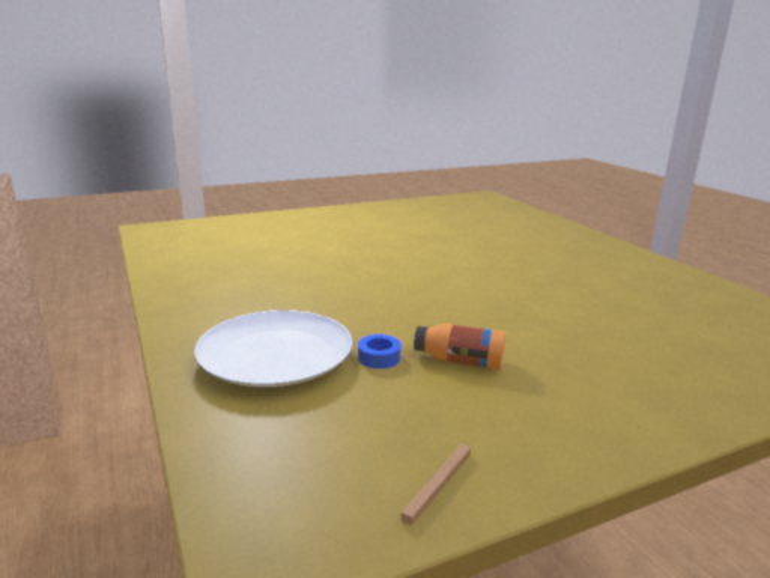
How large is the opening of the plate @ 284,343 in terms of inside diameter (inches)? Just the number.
6.9

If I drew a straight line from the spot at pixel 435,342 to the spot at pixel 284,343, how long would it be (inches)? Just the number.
7.3

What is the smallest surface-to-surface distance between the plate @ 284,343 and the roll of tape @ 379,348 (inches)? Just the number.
0.3

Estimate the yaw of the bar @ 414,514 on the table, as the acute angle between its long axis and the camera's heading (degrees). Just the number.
33

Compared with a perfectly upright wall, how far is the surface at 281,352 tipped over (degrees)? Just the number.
90

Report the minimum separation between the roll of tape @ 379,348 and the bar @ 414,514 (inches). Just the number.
6.5

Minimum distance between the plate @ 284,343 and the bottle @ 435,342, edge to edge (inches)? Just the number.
2.9

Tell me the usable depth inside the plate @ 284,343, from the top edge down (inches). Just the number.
0.7

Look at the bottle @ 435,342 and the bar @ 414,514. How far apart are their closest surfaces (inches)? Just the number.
5.8

